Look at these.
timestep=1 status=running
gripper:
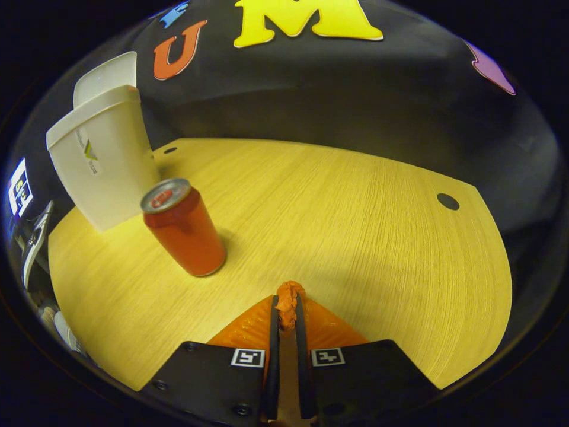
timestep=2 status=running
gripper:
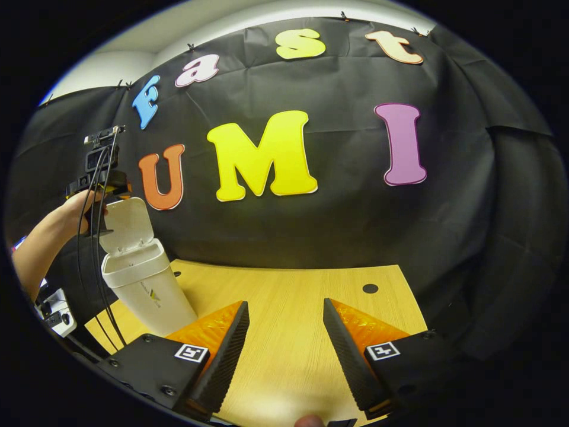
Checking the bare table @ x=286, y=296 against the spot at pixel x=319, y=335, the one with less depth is the spot at pixel x=319, y=335.
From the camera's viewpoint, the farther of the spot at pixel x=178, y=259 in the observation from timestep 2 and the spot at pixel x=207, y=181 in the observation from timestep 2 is the spot at pixel x=178, y=259 in the observation from timestep 2.
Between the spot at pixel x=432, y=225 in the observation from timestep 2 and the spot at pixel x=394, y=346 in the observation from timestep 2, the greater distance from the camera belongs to the spot at pixel x=432, y=225 in the observation from timestep 2.
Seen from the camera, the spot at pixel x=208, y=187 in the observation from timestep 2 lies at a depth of 662 mm.
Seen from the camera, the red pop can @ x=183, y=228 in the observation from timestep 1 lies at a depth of 150 mm.
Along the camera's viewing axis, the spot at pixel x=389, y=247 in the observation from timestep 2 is 602 mm out.
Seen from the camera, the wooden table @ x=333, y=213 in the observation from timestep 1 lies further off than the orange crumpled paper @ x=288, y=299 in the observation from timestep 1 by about 144 mm.
